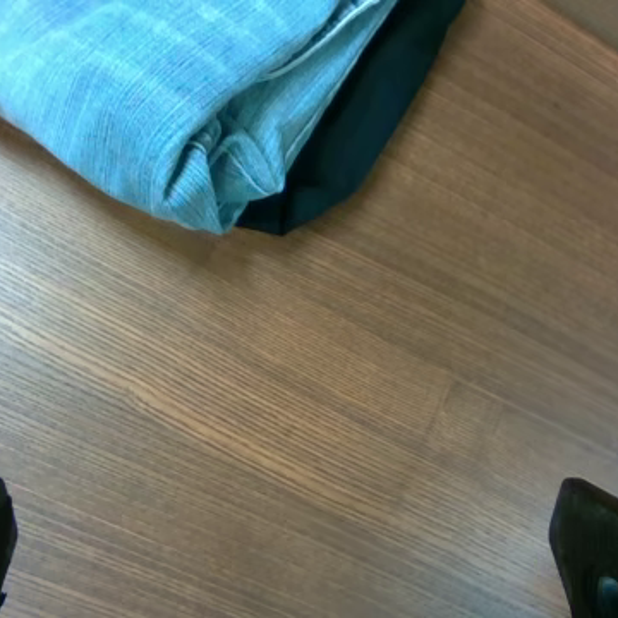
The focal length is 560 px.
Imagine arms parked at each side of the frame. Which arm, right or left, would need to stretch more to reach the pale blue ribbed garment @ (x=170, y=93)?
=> right
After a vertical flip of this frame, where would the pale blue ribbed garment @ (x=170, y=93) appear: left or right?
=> left
